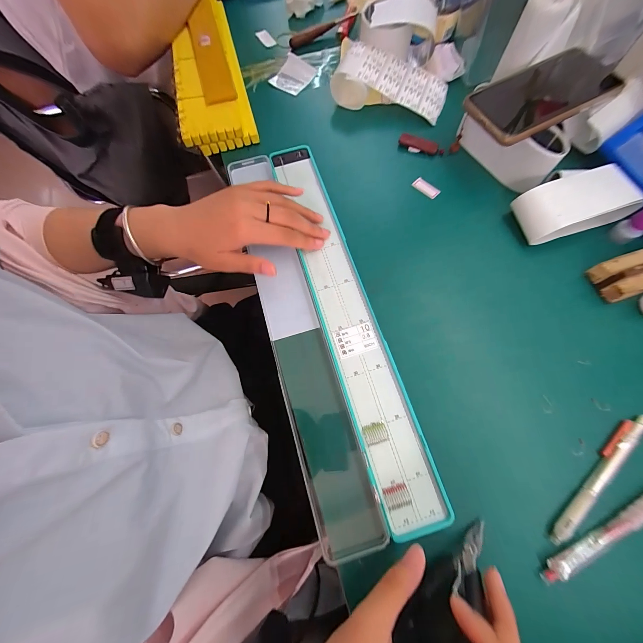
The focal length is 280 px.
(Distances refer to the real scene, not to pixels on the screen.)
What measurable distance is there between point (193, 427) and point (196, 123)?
39.4 cm

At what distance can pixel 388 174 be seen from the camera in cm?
41.2

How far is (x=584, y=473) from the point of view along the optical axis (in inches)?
9.70

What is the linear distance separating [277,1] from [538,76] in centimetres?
48.7

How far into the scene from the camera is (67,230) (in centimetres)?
30.6

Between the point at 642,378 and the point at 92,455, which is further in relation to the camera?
the point at 642,378

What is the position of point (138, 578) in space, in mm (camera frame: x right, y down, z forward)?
(-123, 172, 191)

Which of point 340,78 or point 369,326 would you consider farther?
point 340,78

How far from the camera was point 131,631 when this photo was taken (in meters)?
0.183

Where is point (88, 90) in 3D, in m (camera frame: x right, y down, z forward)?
(-0.511, -0.506, 0.624)

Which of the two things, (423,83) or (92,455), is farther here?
(423,83)

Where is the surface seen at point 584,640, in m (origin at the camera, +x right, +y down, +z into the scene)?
(0.208, 0.253, 0.225)

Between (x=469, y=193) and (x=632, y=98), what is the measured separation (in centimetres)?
18.7

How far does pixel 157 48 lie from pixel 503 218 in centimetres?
57.7

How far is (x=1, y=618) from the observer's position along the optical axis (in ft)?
0.433

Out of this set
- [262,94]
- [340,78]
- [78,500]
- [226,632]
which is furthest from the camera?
[262,94]

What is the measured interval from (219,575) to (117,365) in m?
0.216

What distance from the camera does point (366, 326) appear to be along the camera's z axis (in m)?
0.296

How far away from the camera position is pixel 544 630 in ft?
0.767

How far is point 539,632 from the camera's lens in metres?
0.233

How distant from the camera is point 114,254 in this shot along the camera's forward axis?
314 mm

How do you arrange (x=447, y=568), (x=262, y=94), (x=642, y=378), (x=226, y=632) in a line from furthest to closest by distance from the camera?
(x=262, y=94)
(x=642, y=378)
(x=226, y=632)
(x=447, y=568)

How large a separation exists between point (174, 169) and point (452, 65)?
2.141ft
